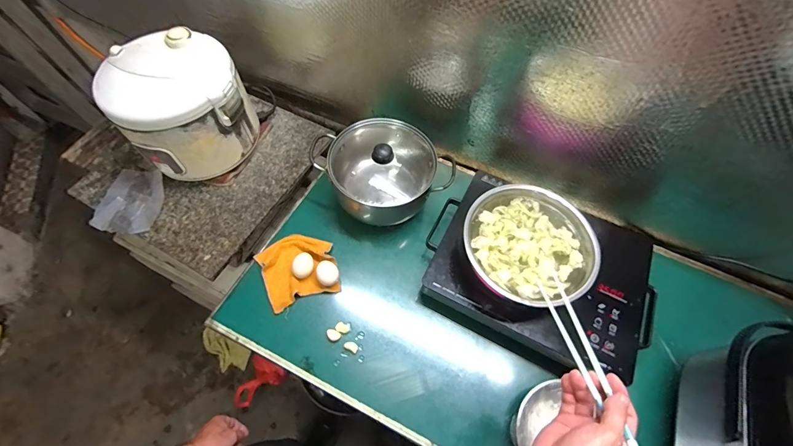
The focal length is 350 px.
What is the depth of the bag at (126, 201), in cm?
80.1
